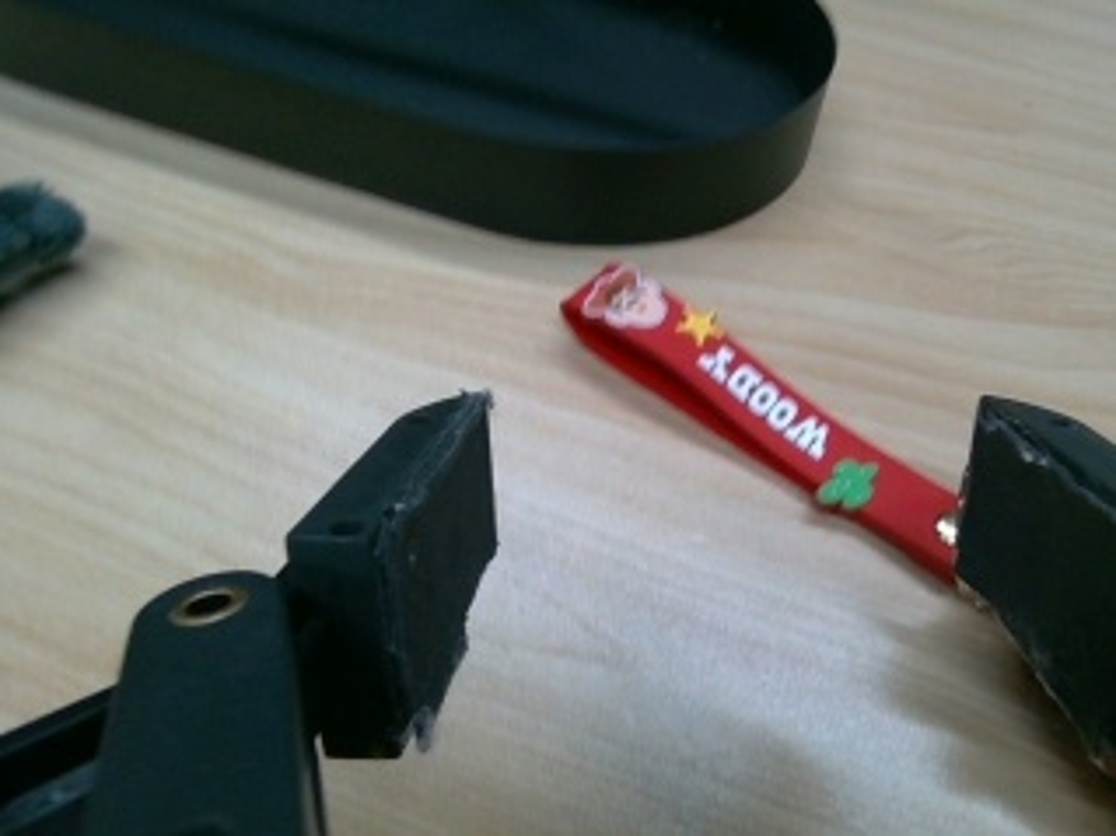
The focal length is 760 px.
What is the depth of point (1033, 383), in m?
0.19
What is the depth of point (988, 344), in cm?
19.6
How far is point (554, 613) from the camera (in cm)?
13.7
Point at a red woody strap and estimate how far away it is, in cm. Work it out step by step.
Position in the image: (659, 341)
Opposite edges: (584, 285), (944, 527)
Size in pixels = sqrt((944 - 584)**2 + (527 - 285)**2) = 434 px
True size ~ 9.1 cm
Depth = focal length * true size / size in pixels = 760 * 9.1 / 434 = 15.9 cm
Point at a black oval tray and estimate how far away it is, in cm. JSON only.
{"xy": [568, 120], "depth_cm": 23.7}
